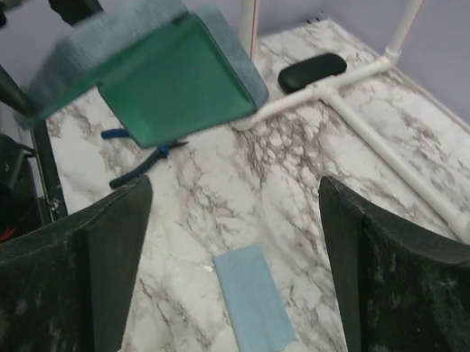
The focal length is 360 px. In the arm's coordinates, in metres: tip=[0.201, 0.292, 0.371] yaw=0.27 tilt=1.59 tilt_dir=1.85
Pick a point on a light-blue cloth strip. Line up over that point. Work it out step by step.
Light-blue cloth strip: pixel (259, 319)
Spot straight below the gripper: below the picture
Gap right in the picture ≈ 0.040 m
Gap up in the picture ≈ 0.039 m
Picture right, in the arm's axes = (cos(yaw), sin(yaw)) = (cos(0.27), sin(0.27)) = (0.964, 0.267)
Picture up, in the arm's axes = (-sin(yaw), cos(yaw)) = (-0.267, 0.964)
Move = gap right × picture right + gap up × picture up = 0.040 × (0.964, 0.267) + 0.039 × (-0.267, 0.964) = (0.028, 0.048) m
New position = tip + move = (0.201, 0.292) + (0.028, 0.048) = (0.229, 0.340) m
Length of the move = √(0.028² + 0.048²) = 0.056 m
Already lined up (within 0.02 m)? 0.056 ≥ 0.02, so no
